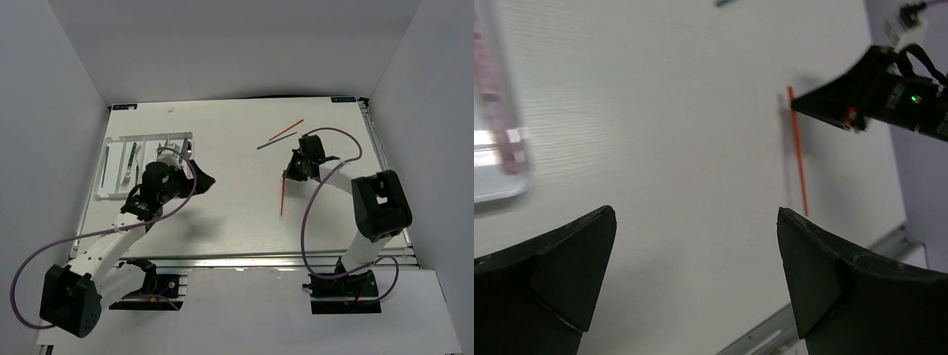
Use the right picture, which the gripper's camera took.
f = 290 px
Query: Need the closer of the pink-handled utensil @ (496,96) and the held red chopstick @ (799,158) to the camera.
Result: the pink-handled utensil
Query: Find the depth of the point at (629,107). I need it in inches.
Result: 11.6 inches
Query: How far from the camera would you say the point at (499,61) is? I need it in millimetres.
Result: 228 millimetres
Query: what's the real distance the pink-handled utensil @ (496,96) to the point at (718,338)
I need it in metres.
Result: 0.325 metres
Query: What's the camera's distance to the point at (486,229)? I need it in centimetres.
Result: 21.8 centimetres
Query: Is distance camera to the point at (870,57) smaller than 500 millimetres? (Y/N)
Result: Y
